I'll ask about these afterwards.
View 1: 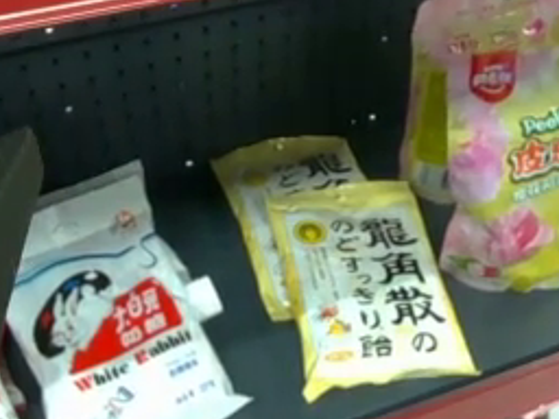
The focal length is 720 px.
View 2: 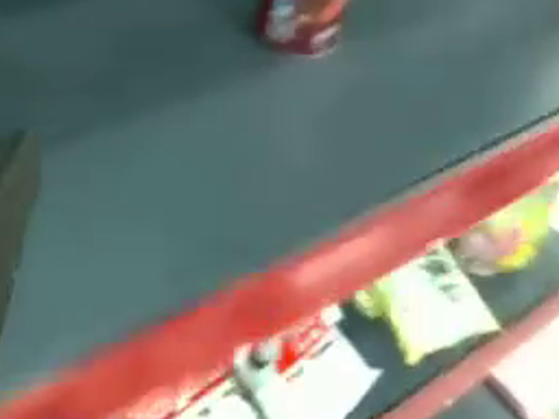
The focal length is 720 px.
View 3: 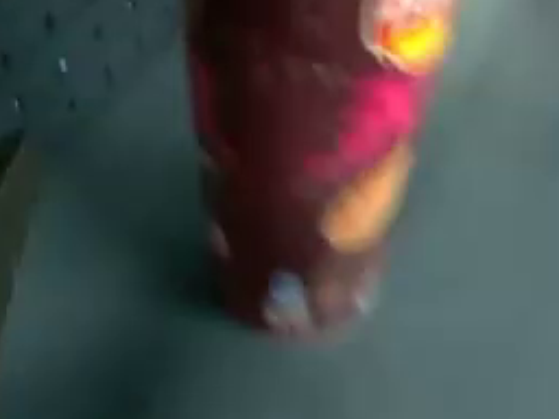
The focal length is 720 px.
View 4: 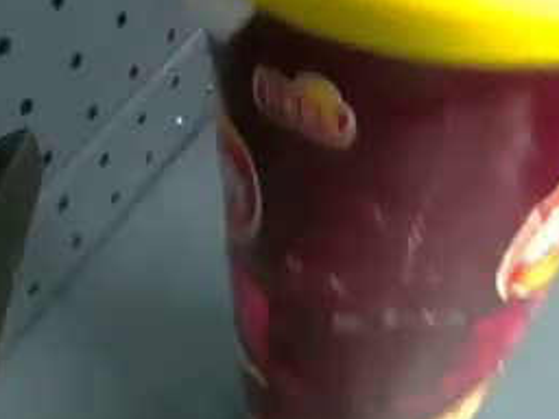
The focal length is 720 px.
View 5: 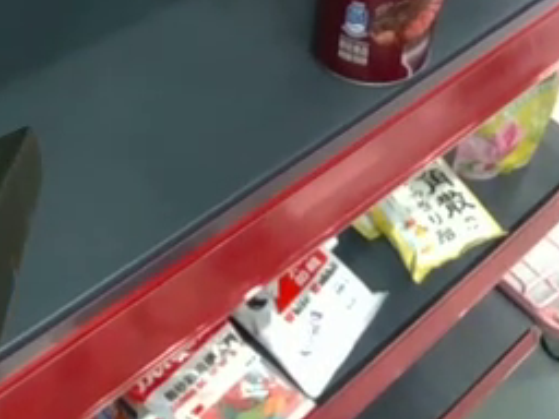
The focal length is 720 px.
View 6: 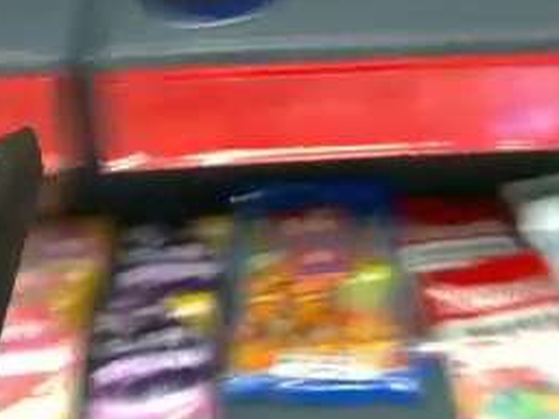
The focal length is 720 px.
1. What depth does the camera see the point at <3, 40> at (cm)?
29 centimetres
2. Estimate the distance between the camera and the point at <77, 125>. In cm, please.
29 centimetres
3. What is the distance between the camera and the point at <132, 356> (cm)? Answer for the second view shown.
35 centimetres
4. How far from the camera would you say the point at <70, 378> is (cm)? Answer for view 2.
34 centimetres
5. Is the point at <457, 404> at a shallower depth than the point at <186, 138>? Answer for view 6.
no
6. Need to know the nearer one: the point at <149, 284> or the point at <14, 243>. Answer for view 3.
the point at <14, 243>
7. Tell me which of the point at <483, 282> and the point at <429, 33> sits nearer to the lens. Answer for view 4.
the point at <429, 33>
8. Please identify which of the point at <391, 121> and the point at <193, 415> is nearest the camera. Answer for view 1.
the point at <193, 415>
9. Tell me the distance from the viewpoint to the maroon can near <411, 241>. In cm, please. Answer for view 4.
10 centimetres
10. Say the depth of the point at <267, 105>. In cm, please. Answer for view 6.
29 centimetres
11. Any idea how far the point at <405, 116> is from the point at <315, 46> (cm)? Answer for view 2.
9 centimetres
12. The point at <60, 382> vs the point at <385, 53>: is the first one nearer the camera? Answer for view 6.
no
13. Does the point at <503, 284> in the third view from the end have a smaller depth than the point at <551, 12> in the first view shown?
yes
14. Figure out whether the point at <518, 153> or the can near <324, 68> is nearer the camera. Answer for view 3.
the can near <324, 68>
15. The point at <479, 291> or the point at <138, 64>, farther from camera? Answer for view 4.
the point at <138, 64>
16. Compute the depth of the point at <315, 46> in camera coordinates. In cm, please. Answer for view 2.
52 centimetres
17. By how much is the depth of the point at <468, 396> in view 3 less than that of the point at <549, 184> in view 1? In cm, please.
28 centimetres
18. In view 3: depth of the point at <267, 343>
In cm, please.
28 centimetres
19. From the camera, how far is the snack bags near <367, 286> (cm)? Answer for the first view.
57 centimetres
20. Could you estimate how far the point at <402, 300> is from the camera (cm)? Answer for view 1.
57 centimetres
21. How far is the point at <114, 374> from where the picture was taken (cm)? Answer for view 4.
27 centimetres
